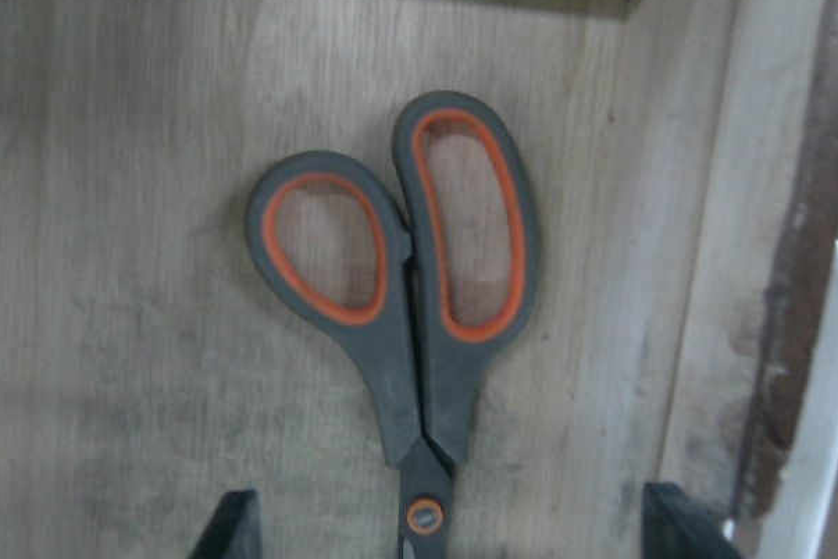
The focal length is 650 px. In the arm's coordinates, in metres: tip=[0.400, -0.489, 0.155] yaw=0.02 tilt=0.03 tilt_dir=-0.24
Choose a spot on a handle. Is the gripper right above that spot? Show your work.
Handle: pixel (456, 349)
Where the gripper would land: (438, 463)
Offset right in the picture ≈ 0.006 m
Offset up in the picture ≈ 0.034 m
Picture right, in the arm's axes = (cos(yaw), sin(yaw)) = (cos(0.02), sin(0.02)) = (1.000, 0.020)
Picture up, in the arm's axes = (-sin(yaw), cos(yaw)) = (-0.020, 1.000)
Move = offset right × picture right + offset up × picture up = 0.006 × (1.000, 0.020) + 0.034 × (-0.020, 1.000) = (0.005, 0.034) m
Goal = tip + move = (0.400, -0.489) + (0.005, 0.034) = (0.405, -0.455) m
Length of the move = √(0.005² + 0.034²) = 0.034 m
Lined up (within 0.02 m)? 0.034 ≥ 0.02, so no
